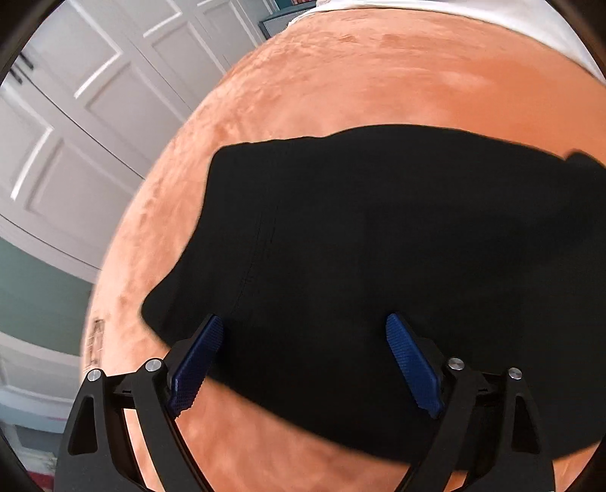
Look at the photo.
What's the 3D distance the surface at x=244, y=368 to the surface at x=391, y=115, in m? 0.245
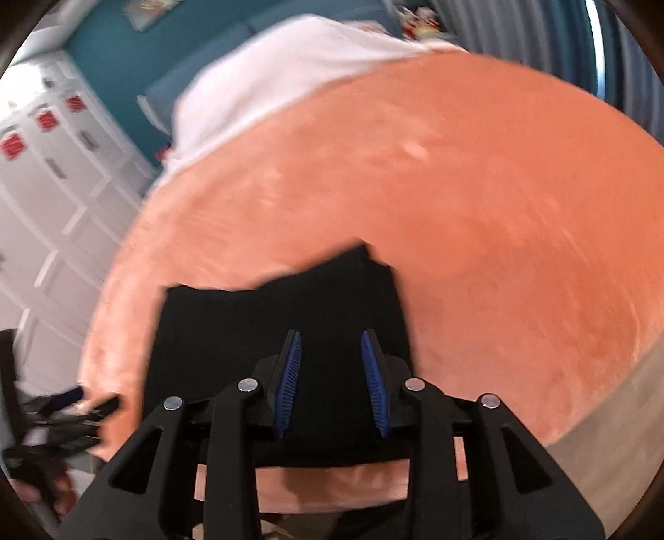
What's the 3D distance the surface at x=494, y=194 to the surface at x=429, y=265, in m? 0.142
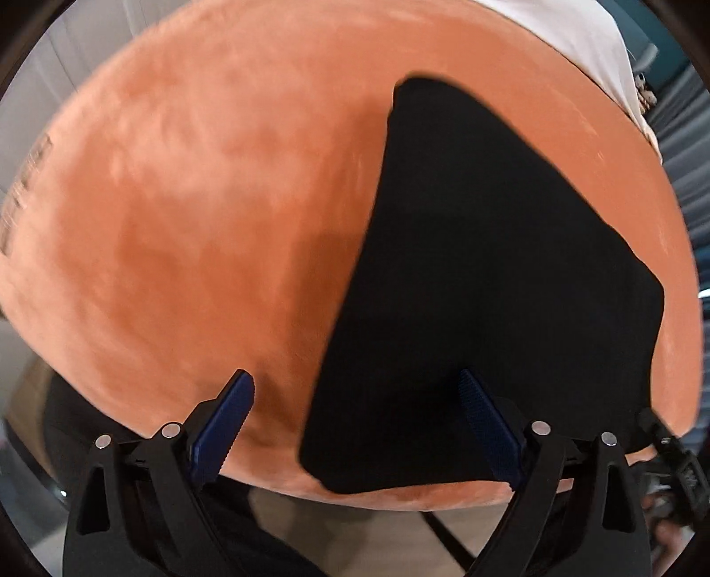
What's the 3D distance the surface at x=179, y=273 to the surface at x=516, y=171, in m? 0.224
